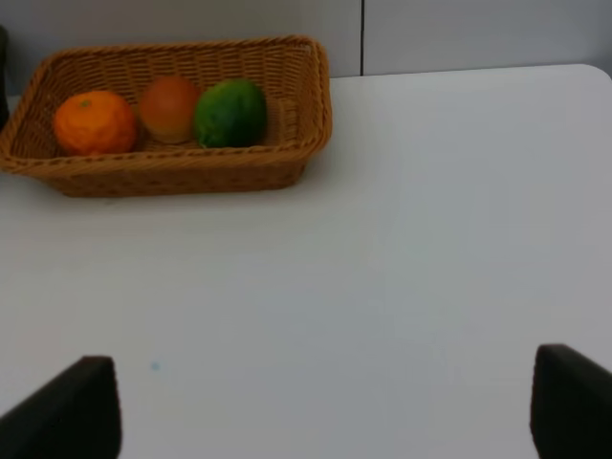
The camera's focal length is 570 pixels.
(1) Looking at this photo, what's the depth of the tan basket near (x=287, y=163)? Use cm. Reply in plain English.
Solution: The tan basket near (x=287, y=163) appears at a camera distance of 49.9 cm.
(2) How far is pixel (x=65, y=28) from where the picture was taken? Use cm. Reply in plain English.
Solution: By my estimate, pixel (x=65, y=28) is 61.6 cm from the camera.
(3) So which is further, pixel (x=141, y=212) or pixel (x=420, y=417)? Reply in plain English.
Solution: Of pixel (x=141, y=212) and pixel (x=420, y=417), the camera is farther from pixel (x=141, y=212).
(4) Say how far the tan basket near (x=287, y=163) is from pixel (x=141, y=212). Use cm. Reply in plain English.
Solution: distance from the tan basket near (x=287, y=163) to pixel (x=141, y=212) is roughly 15.1 cm
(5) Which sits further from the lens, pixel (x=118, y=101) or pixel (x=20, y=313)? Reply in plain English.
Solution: Checking pixel (x=20, y=313) against pixel (x=118, y=101), the farther from the camera turns out to be pixel (x=118, y=101).
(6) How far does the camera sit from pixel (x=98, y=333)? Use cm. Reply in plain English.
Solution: The image puts pixel (x=98, y=333) at a depth of 45.4 cm.
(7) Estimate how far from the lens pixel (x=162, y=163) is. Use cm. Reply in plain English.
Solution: Pixel (x=162, y=163) appears at a camera distance of 49.0 cm.
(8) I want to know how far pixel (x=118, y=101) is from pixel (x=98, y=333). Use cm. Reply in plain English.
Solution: From pixel (x=118, y=101) to pixel (x=98, y=333) it is 23.0 cm.
